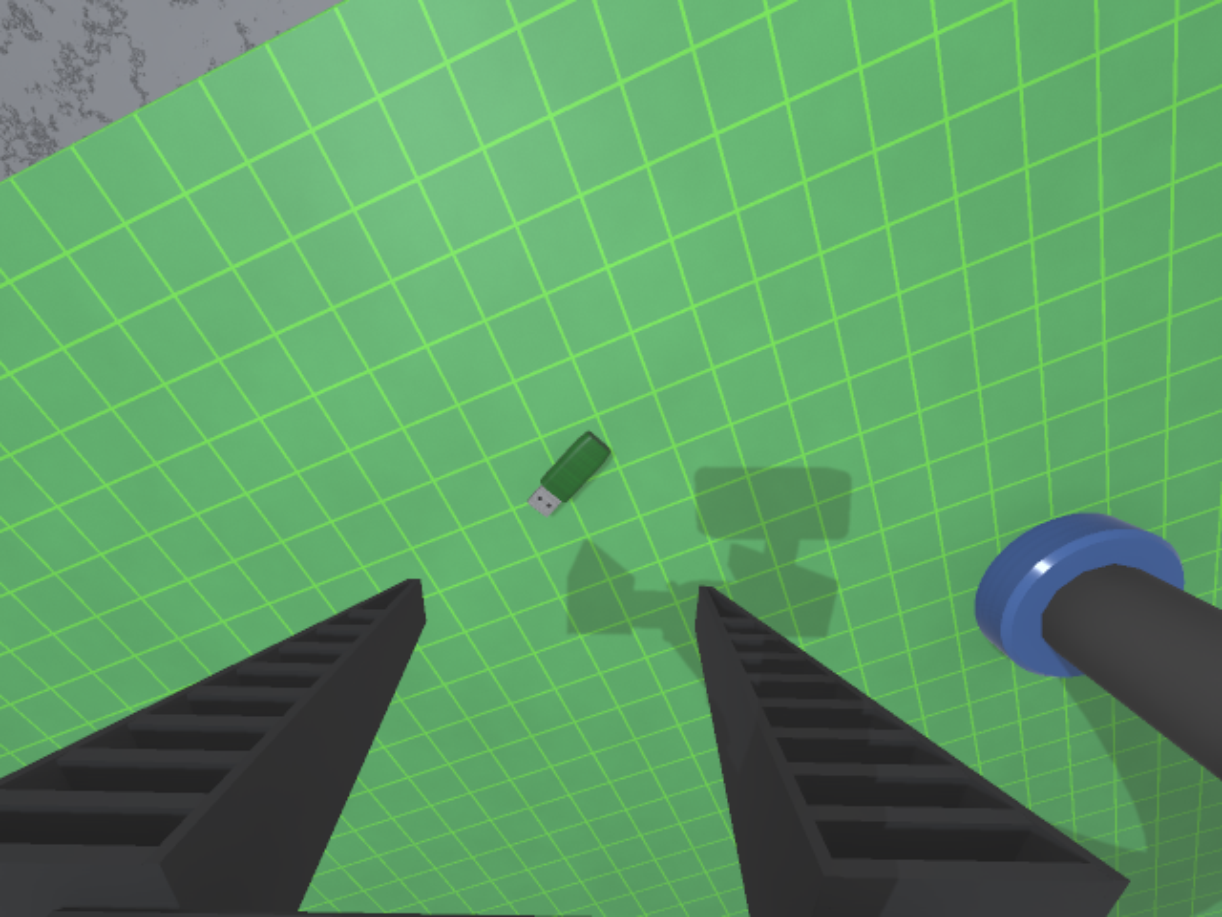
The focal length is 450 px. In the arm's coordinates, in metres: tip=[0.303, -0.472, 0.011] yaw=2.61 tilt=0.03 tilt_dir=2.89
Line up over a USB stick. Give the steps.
USB stick: pixel (569, 472)
Where the gripper would land: (576, 462)
Gap right in the image ≈ -0.003 m
Gap up in the image ≈ -0.005 m
Image right, in the arm's axes = (cos(yaw), sin(yaw)) = (cos(2.61), sin(2.61)) = (-0.862, 0.507)
Image up, in the arm's axes = (-sin(yaw), cos(yaw)) = (-0.507, -0.862)
Move = gap right × image right + gap up × image up = -0.003 × (-0.862, 0.507) + (-0.005) × (-0.507, -0.862) = (0.005, 0.003) m
Goal = tip + move = (0.303, -0.472) + (0.005, 0.003) = (0.308, -0.469) m
Length of the move = √(0.005² + 0.003²) = 0.006 m
Lined up to begin with (within 0.02 m)? 0.006 < 0.02, so yes
